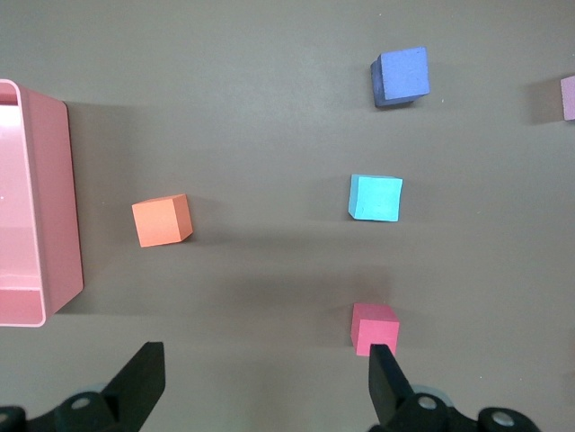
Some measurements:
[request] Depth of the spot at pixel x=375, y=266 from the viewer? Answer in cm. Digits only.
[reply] 55.6
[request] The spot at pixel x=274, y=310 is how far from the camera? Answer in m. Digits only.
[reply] 0.574
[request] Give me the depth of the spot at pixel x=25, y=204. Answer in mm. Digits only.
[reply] 544
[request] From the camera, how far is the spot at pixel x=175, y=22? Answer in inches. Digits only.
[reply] 19.5
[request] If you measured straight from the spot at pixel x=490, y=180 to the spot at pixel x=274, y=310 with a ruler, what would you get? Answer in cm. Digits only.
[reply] 39.5
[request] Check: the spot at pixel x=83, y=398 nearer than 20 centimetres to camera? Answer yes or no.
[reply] Yes.
